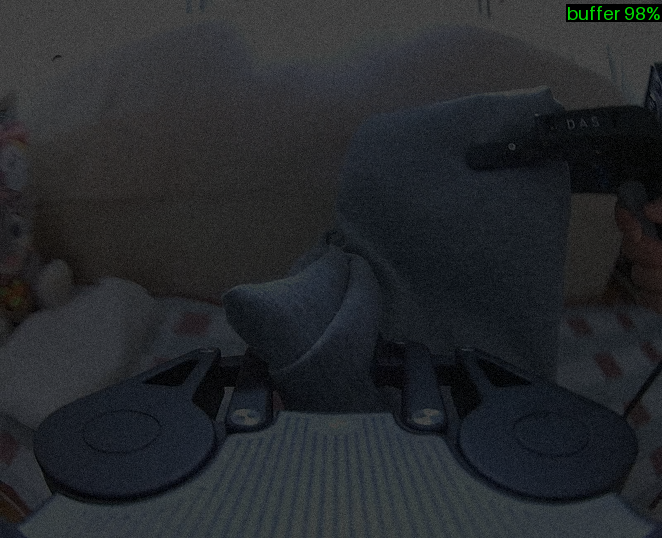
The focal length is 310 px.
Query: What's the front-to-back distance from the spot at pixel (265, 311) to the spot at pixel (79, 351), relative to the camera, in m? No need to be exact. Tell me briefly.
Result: Approximately 0.25 meters.
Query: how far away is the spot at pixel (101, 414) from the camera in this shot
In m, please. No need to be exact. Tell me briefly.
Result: 0.05 meters.
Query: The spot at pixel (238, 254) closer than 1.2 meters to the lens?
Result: yep
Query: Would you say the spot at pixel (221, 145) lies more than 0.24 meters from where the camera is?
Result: yep
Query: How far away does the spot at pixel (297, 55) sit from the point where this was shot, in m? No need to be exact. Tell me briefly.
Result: Close to 0.42 meters.
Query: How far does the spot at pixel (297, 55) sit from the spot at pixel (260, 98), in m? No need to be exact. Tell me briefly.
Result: Somewhere around 0.10 meters.
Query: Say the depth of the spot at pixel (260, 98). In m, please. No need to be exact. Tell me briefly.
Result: About 0.46 meters.
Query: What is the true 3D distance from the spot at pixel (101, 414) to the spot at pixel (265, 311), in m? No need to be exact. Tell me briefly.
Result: Close to 0.06 meters.
